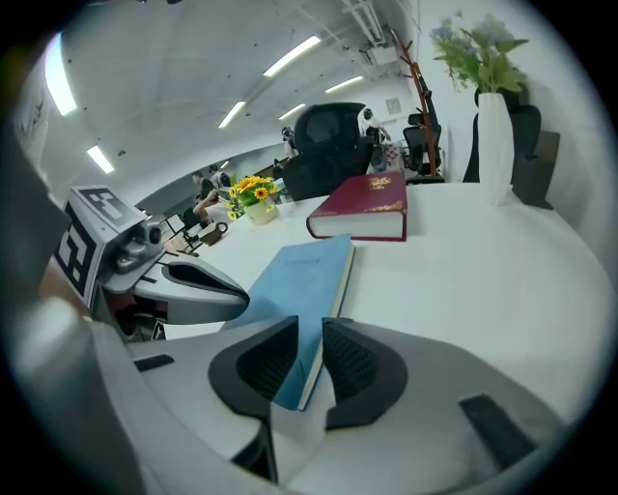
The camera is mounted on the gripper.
Q: Which of the point at [380, 300] and the point at [342, 368] is at the front, depth-wise?
A: Going with the point at [342, 368].
Q: Estimate depth: the point at [409, 168].
A: It's 1844mm away.
Q: Using depth, how far is the point at [380, 300] from the point at [284, 239]?
A: 254mm or so.
Q: Taking depth into account, what's the distance between the point at [347, 371] and the point at [409, 168]?
A: ~2638mm
Q: In this picture, how far from the camera is the point at [347, 371]?
A: Close to 73mm.
